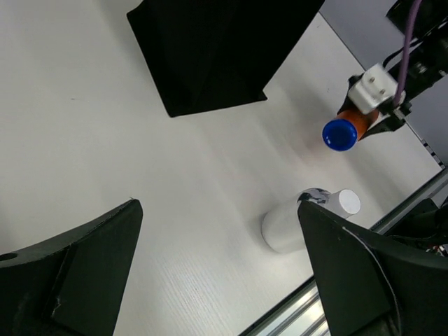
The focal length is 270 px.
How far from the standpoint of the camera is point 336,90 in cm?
65.4

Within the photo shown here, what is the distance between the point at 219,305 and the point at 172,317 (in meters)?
0.066

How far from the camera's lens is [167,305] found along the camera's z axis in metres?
0.355

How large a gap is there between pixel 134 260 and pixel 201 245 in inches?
3.75

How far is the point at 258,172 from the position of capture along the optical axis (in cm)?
48.6

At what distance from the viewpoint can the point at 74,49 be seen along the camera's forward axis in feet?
1.536

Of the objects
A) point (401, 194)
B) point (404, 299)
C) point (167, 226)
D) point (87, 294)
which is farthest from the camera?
point (401, 194)

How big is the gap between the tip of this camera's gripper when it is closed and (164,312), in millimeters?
271

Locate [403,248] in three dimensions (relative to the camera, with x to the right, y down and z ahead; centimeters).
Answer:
(5.4, 2.4, 8.1)

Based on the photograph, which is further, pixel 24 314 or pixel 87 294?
pixel 87 294

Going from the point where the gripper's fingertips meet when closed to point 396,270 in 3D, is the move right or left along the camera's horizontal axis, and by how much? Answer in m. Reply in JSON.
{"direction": "right", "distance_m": 0.044}

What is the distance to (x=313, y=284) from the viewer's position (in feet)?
1.420

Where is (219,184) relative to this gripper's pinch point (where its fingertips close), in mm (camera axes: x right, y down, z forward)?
(-7, 4, 302)

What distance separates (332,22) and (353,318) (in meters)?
0.948

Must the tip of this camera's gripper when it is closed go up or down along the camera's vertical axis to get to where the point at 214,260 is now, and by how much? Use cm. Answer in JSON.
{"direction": "down", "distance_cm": 11.2}

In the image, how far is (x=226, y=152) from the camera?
18.94 inches

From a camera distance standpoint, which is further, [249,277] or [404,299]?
[249,277]

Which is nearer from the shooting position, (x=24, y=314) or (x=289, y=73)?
(x=24, y=314)

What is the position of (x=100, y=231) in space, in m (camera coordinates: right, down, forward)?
(-0.046, 0.022, 0.100)

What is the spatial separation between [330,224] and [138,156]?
0.367 metres

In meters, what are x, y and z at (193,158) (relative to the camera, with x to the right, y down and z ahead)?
(-0.053, -0.020, 0.455)

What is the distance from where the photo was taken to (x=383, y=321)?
72 millimetres

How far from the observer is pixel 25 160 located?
1.216 ft

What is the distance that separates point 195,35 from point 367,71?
0.804 ft

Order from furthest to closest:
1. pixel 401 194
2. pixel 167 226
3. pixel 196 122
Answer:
1. pixel 401 194
2. pixel 196 122
3. pixel 167 226

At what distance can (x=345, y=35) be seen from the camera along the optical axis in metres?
0.819

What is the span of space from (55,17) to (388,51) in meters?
0.800
